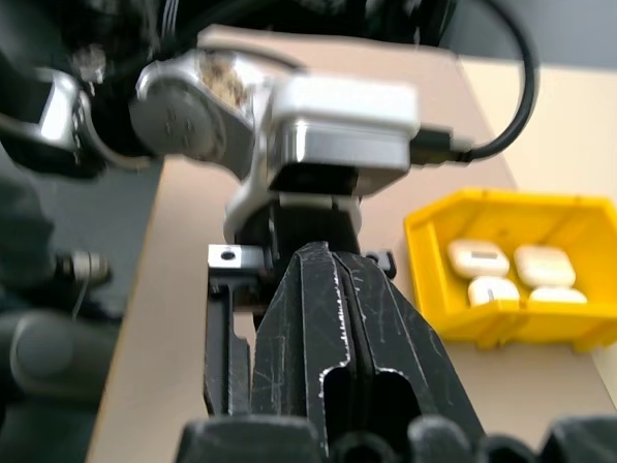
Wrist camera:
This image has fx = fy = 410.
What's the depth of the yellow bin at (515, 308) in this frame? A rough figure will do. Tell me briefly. About 0.29 m.
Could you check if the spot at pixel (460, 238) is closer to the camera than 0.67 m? Yes.
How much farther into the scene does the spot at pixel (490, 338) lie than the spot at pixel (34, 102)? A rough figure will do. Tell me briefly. It's 0.06 m deeper.
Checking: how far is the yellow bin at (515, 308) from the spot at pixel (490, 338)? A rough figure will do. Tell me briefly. Just about 0.05 m.
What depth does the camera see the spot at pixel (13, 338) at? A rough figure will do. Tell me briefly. Roughly 0.39 m.
